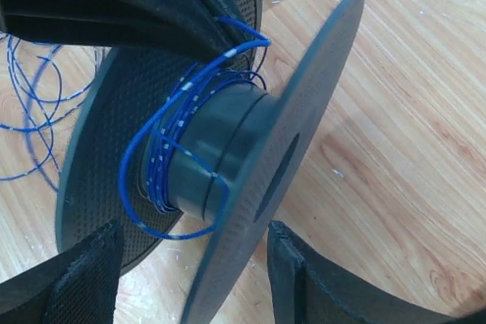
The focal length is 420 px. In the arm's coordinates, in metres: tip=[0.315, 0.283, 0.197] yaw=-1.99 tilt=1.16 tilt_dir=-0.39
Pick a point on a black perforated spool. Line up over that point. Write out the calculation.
Black perforated spool: at (139, 73)
Spot straight below the gripper: (221, 269)
Offset right in the picture ≈ -0.021 m
Offset up in the picture ≈ 0.059 m
Picture right, in the arm's axes = (cos(yaw), sin(yaw)) = (cos(-1.99), sin(-1.99)) = (-0.407, -0.913)
Picture up, in the arm's axes = (-sin(yaw), cos(yaw)) = (0.913, -0.407)
Move = offset right · picture right + offset up · picture up = -0.021 · (-0.407, -0.913) + 0.059 · (0.913, -0.407) = (0.062, -0.005) m
Target = tip + move = (0.315, 0.283) + (0.062, -0.005) = (0.377, 0.278) m
Distance to move = √(0.062² + (-0.005)²) = 0.062 m
Lined up already (within 0.02 m)? 0.062 ≥ 0.02, so no
